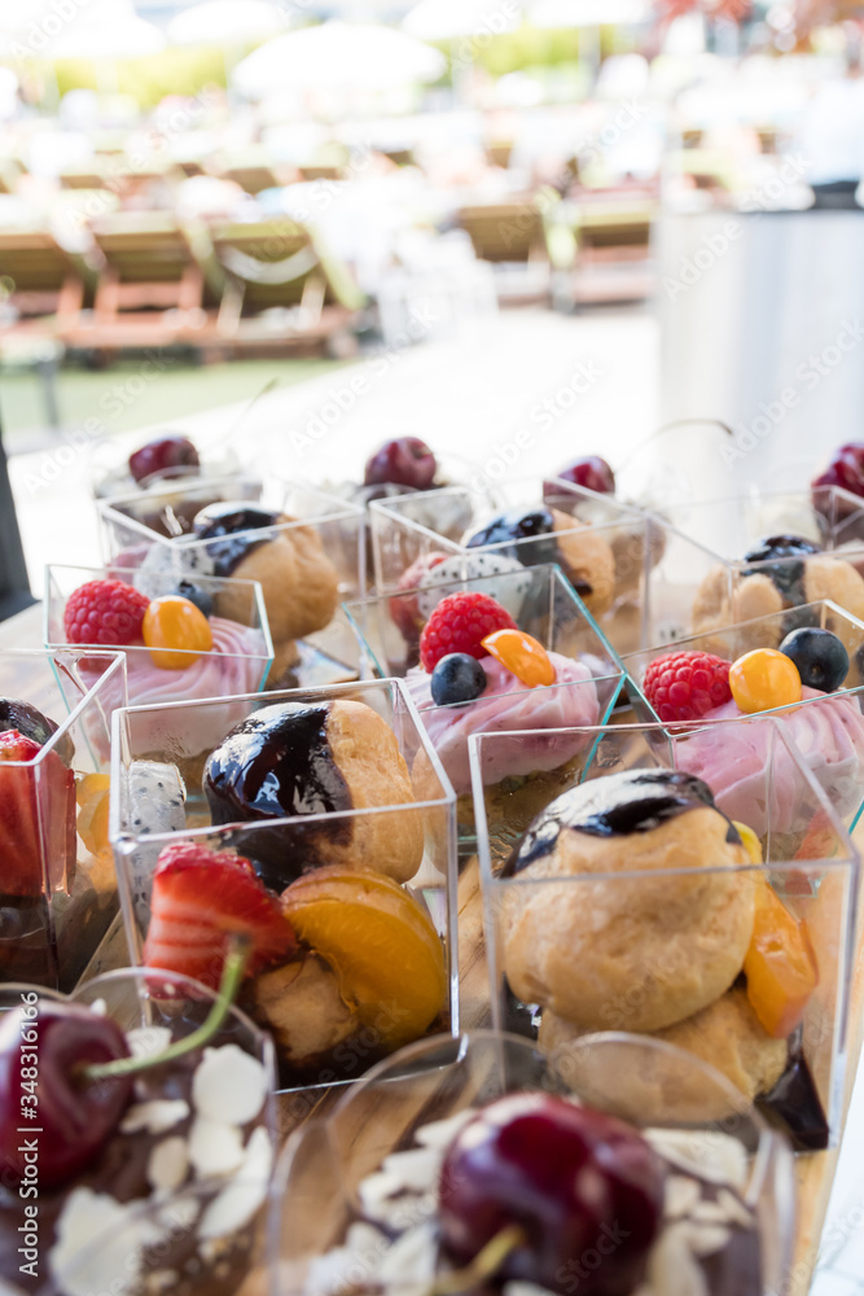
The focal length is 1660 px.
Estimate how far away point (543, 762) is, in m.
0.31
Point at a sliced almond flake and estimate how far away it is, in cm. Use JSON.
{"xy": [241, 1190], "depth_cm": 22.9}
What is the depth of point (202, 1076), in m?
0.25
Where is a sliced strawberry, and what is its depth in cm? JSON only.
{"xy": [211, 914], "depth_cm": 26.9}
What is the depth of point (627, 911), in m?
0.26
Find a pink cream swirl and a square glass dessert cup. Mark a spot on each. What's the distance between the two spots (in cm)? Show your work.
Pink cream swirl: pixel (509, 714), depth ≈ 34.0 cm
Square glass dessert cup: pixel (301, 863), depth ≈ 28.0 cm
Gap in the image plane ≈ 4.4 cm
Depth gap = 34.0 − 28.0 = 6.0 cm
Straight-line distance = √(gap in the image plane² + depth gap²) = √(4.4² + 6.0²) = 7.4 cm
